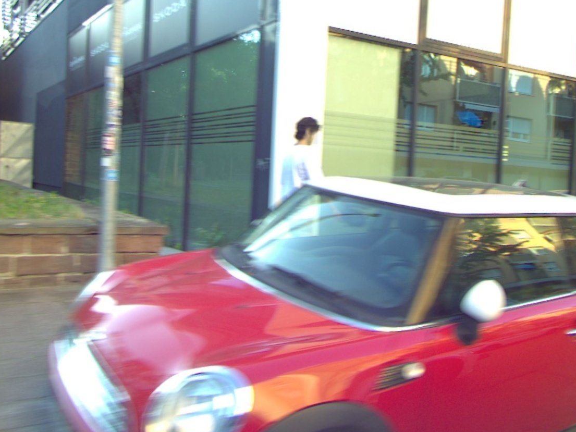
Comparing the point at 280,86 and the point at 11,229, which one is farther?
the point at 280,86

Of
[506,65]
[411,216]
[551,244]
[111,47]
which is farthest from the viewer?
[506,65]

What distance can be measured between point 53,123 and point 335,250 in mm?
12516

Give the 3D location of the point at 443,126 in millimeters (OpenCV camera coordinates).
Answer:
(8393, -4743, 29003)

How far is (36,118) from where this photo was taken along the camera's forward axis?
50.4ft

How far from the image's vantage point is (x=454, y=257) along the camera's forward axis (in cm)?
244

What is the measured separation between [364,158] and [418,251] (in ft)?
83.0

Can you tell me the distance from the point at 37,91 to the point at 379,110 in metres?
16.9

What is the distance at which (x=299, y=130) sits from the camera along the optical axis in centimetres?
496

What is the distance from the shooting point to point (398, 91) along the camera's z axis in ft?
73.6

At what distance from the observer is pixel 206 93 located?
18460mm

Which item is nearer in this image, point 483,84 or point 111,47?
point 111,47

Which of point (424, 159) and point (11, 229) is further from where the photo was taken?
point (424, 159)

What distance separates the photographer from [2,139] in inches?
610

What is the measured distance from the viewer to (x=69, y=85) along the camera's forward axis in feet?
39.9

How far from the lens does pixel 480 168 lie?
31681 mm

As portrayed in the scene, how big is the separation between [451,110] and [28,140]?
72.8ft

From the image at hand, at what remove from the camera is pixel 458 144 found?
29.4 metres

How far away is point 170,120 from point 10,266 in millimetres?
11261

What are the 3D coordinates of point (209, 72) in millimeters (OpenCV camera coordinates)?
(-2410, -4235, 15424)

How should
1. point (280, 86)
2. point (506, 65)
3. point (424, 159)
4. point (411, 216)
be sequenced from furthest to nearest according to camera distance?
point (424, 159) → point (506, 65) → point (280, 86) → point (411, 216)

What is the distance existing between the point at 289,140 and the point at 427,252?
2.83 m

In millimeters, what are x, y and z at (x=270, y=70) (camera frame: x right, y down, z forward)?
(-190, -1514, 5482)
